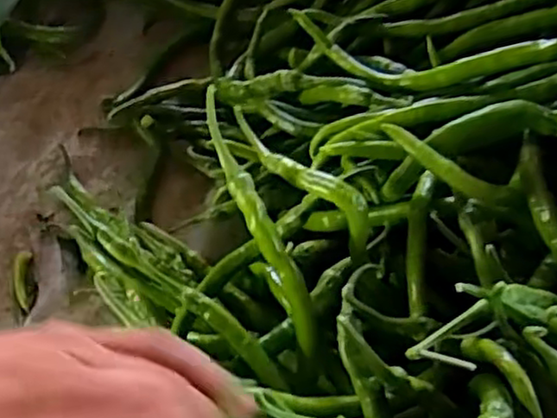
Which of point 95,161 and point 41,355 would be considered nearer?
point 41,355

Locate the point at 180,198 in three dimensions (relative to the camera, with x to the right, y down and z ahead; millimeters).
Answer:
(-87, -10, 612)

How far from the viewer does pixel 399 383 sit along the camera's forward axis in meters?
0.36

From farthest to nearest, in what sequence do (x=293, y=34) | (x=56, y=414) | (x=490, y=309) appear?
(x=293, y=34) > (x=490, y=309) > (x=56, y=414)

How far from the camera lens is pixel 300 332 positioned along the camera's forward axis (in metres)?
0.41

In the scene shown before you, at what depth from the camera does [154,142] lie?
2.009 ft

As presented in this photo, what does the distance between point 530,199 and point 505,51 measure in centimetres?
10.8

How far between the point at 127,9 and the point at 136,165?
0.18 metres

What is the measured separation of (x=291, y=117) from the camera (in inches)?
21.48

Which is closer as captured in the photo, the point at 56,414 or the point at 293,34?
the point at 56,414

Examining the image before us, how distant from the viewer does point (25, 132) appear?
619mm

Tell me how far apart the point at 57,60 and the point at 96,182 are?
138 mm

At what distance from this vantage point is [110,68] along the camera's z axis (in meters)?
0.66

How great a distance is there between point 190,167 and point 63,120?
125 mm

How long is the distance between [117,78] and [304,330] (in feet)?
1.15

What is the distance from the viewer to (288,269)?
406mm

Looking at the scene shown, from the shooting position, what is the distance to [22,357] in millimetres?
274

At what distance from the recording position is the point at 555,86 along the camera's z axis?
0.47 meters

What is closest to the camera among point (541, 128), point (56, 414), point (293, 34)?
point (56, 414)

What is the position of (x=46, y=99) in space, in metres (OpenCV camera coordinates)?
(-0.214, -0.101, 0.638)

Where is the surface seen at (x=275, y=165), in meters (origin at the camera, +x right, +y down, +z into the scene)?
(-0.002, -0.027, 0.432)

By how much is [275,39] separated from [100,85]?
0.17m

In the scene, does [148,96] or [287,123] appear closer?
[287,123]
